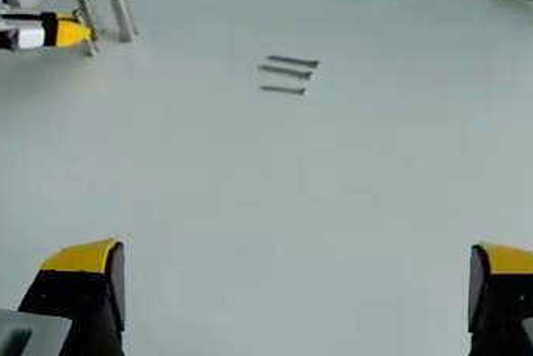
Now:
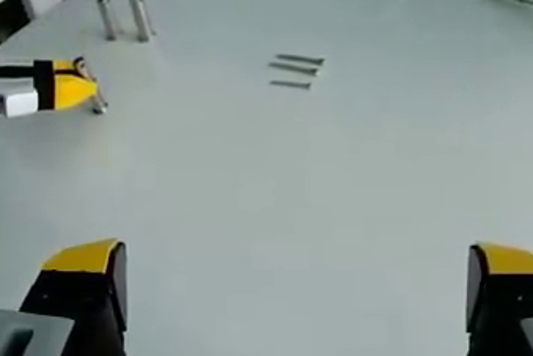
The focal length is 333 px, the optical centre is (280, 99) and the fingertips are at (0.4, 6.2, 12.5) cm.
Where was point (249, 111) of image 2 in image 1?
[239, 119]
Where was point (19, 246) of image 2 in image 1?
out of view
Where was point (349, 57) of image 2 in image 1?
[344, 56]
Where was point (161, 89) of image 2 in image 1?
[146, 89]
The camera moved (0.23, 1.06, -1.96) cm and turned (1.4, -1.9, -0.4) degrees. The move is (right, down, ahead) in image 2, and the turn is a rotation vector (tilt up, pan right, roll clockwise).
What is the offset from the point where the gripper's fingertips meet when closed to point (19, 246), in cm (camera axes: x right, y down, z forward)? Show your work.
Same point in image 1: out of view, so can't triangulate
Estimated depth ≈ 18.7 cm
Right of the camera ≈ -21.1 cm
Down from the camera ≈ 11.9 cm
From the fingertips = (right, down, depth) - fingertips = (-21.1, 11.9, 18.7) - (0.4, 6.2, 12.5) = (-21.5, 5.7, 6.2) cm
Would closing now pinch that exact spot? no
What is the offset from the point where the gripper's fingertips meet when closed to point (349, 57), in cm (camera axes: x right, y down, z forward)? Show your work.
Same point in image 1: (344, 56)
Lens distortion: small
With the camera's turn undone = (344, 56) rotated by (-1.4, 1.9, 0.4) degrees = (356, 64)
Shift in x = 356 - 349 = 7 px, too small to triangulate
Estimated depth ≈ 35.4 cm
Right of the camera ≈ 7.6 cm
Down from the camera ≈ -4.5 cm
From the fingertips = (right, down, depth) - fingertips = (7.6, -4.5, 35.4) - (0.4, 6.2, 12.5) = (7.2, -10.7, 22.9) cm
Would closing now pinch that exact spot? no
